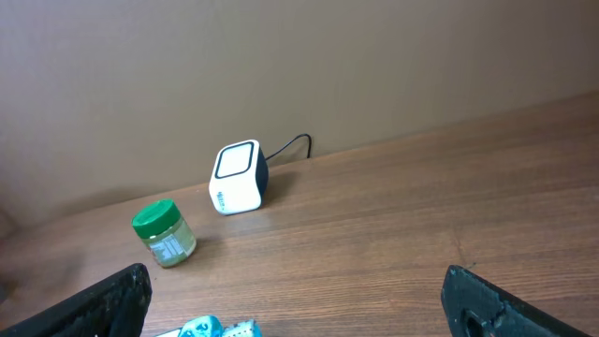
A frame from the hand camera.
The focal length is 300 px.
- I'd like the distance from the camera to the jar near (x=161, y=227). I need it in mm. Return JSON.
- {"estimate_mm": 428}
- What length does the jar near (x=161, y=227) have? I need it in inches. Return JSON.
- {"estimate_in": 3.8}
